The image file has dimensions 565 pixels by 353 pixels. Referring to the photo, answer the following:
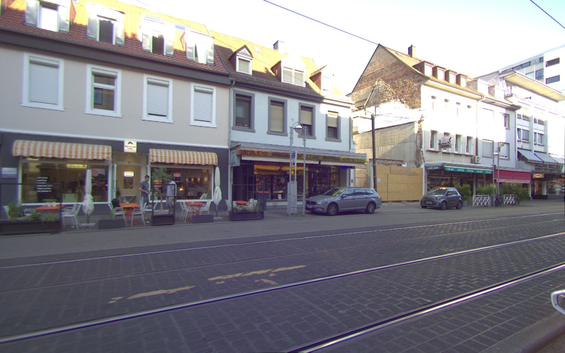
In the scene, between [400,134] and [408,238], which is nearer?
[408,238]

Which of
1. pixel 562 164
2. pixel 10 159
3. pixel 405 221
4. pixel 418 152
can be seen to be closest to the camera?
pixel 405 221

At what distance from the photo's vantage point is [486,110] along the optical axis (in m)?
31.8

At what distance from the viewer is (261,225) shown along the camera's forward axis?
10.4 m

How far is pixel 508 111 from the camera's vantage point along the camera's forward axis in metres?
34.0

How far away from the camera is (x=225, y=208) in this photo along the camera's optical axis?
13.9 m

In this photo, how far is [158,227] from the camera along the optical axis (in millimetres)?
9815

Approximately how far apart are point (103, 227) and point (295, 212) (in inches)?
332

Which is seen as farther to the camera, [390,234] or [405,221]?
[405,221]

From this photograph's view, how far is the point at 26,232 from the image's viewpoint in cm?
852

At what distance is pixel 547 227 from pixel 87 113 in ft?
61.5

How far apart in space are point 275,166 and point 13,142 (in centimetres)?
1228

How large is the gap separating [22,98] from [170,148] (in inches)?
239

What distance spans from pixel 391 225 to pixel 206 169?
35.5ft

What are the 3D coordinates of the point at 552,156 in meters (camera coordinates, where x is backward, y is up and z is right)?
(-40.24, 3.00, 37.22)

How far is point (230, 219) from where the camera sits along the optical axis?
12.0 metres

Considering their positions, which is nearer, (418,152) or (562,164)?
(418,152)

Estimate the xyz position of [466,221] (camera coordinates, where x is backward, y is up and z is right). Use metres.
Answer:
(-11.37, -1.61, 7.14)

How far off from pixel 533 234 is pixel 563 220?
17.3 feet

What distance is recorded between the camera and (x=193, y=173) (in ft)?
72.9

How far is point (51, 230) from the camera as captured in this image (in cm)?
917

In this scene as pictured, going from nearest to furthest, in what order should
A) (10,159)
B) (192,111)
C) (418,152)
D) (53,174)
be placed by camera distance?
(10,159) < (192,111) < (53,174) < (418,152)

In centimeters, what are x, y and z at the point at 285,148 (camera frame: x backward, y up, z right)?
(-1662, 163, 4)
